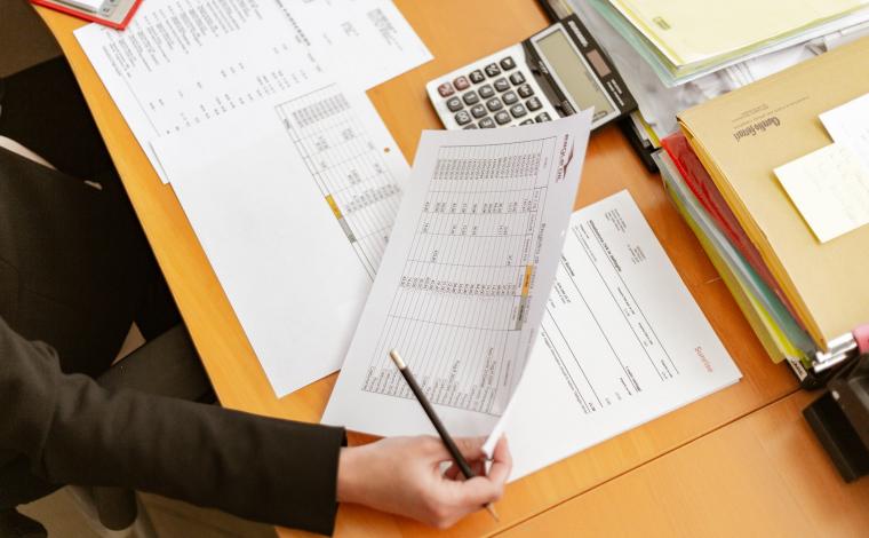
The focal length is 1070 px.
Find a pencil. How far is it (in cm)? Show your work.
Pixel: (437, 422)
Edge pixels: (391, 351), (499, 519)
Span in the image = sqrt((499 - 391)^2 + (519 - 351)^2) = 200 px
Real span ≈ 15.9 cm
Distance = focal length * real span / span in the image = 1070 * 15.9 / 200 = 85.1 cm
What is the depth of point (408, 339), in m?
0.93
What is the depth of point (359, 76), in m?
1.06
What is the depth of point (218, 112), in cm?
103.7
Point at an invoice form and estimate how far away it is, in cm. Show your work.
Pixel: (612, 342)
Edge pixels: (518, 477), (653, 235)
Span in the image = sqrt((653 - 518)^2 + (477 - 235)^2) = 277 px
Real span ≈ 24.4 cm
Distance = focal length * real span / span in the image = 1070 * 24.4 / 277 = 94.3 cm
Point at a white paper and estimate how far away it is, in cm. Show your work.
Pixel: (462, 278)
Edge pixels: (389, 434), (537, 125)
Span in the image = sqrt((537 - 389)^2 + (434 - 125)^2) = 343 px
Real span ≈ 29.8 cm
Distance = focal length * real span / span in the image = 1070 * 29.8 / 343 = 93.0 cm
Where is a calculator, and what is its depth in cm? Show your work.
Pixel: (533, 84)
Edge pixels: (430, 100), (615, 70)
Span in the image = sqrt((615 - 430)^2 + (100 - 70)^2) = 187 px
Real span ≈ 18.1 cm
Distance = focal length * real span / span in the image = 1070 * 18.1 / 187 = 103.6 cm
